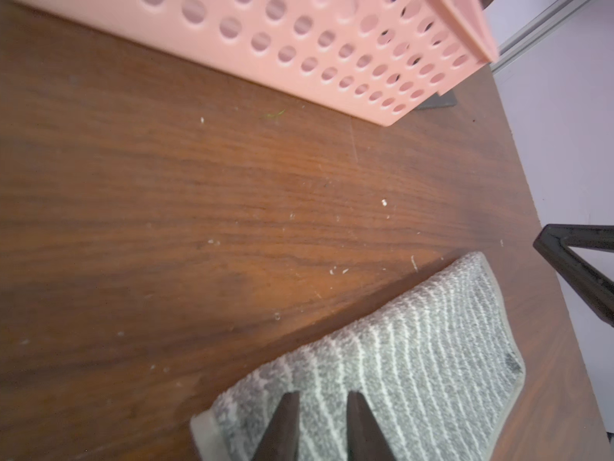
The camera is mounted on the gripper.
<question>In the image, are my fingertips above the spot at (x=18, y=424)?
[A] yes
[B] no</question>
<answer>A</answer>
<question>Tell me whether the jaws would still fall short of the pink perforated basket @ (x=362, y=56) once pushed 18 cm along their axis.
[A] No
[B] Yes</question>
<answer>A</answer>
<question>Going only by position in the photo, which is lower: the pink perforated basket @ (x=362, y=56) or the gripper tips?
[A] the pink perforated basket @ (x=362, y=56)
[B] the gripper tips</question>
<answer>B</answer>
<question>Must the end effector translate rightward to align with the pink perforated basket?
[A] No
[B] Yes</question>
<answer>B</answer>
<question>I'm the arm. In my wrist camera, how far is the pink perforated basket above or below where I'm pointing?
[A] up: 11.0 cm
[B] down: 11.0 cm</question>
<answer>A</answer>
